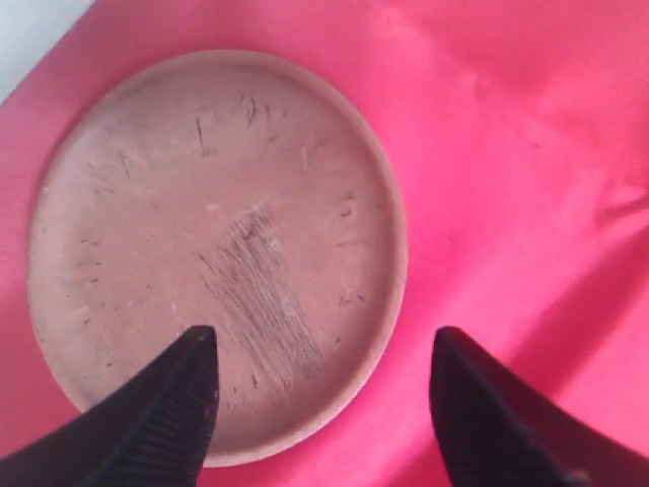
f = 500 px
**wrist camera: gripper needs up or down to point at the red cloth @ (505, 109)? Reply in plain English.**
For pointing at the red cloth, the required shift in the wrist image is up.

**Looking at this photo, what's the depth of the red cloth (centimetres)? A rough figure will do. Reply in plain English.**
The estimated depth of the red cloth from the camera is 17 centimeters.

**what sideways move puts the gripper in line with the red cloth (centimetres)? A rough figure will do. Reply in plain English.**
Measured left/right from the fingertips, the red cloth sits 6 centimeters to the right.

